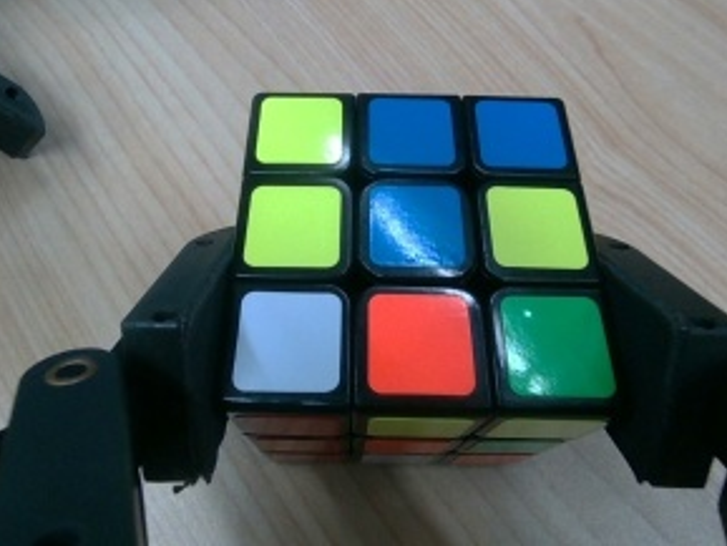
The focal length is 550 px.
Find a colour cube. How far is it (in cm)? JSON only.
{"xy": [418, 351], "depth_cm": 7.4}
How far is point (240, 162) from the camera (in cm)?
15.7
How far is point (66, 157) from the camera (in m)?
0.156
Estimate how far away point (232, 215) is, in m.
0.149
